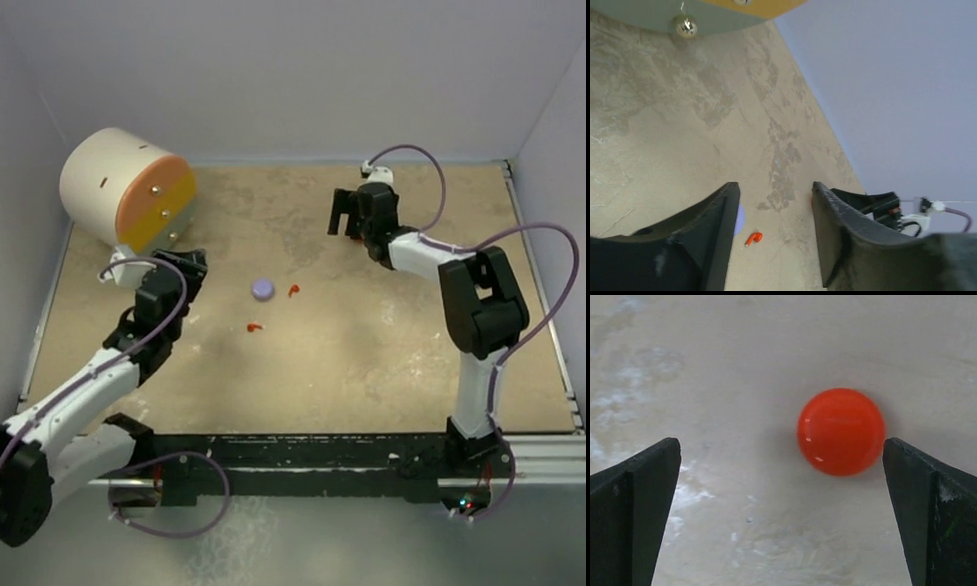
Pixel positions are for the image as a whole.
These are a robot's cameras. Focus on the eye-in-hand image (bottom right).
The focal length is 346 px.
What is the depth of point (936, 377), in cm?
20.0
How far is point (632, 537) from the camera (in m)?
0.103
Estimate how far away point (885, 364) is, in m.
0.206
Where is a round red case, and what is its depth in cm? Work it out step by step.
Location: (841, 430)
Opposite edges: (797, 432), (886, 432)
Size in the image = 886 − 797 = 89 px
Actual size ≈ 4.8 cm
Distance = focal length × actual size / size in the image = 346 × 4.8 / 89 = 18.7 cm
